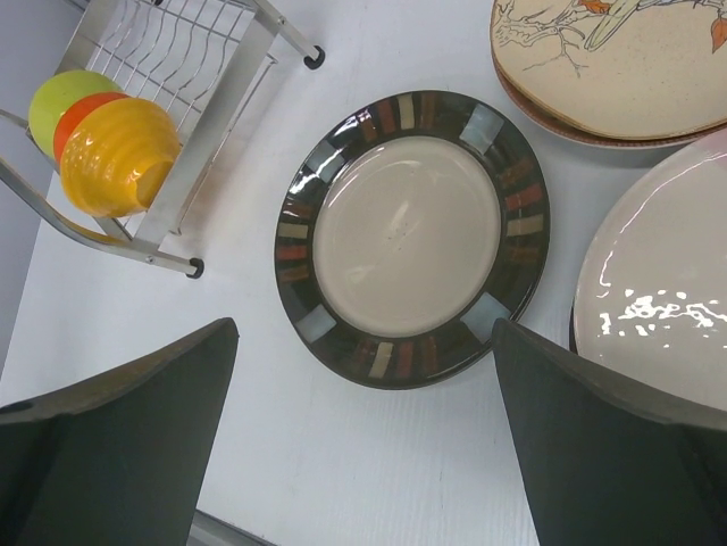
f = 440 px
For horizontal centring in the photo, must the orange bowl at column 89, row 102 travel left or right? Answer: right
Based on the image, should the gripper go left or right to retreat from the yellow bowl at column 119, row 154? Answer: right
